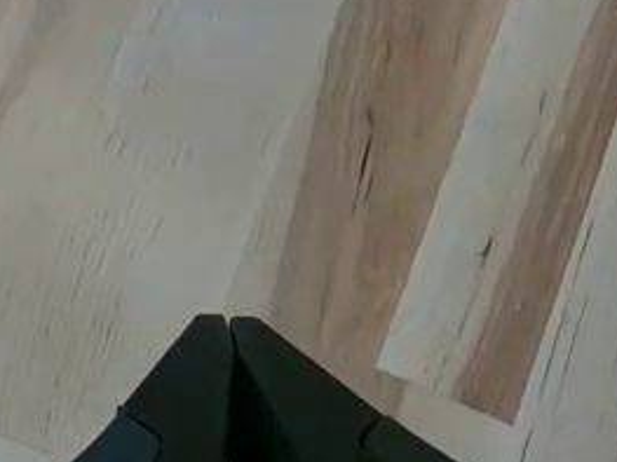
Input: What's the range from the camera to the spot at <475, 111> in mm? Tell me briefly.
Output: 216 millimetres or so.
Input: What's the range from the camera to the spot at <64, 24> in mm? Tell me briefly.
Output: 173 millimetres or so.
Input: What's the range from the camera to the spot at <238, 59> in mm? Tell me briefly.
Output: 190 millimetres or so.
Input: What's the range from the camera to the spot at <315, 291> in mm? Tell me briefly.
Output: 196 millimetres or so.
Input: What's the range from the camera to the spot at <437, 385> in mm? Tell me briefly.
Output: 208 millimetres or so.
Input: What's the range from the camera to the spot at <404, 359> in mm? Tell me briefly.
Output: 205 millimetres or so.
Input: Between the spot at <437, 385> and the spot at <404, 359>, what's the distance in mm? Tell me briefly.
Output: roughly 12 millimetres
